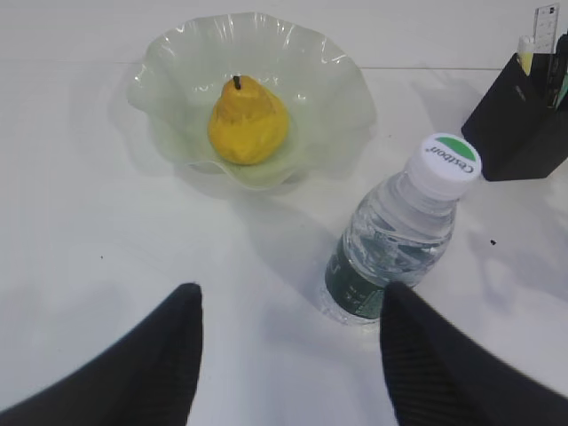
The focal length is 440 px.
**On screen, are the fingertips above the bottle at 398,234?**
No.

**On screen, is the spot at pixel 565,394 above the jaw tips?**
No.

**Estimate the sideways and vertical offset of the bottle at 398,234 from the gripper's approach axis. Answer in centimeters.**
Right by 6.0 cm; down by 3.0 cm.

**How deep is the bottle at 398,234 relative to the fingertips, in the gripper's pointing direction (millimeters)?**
121 mm.

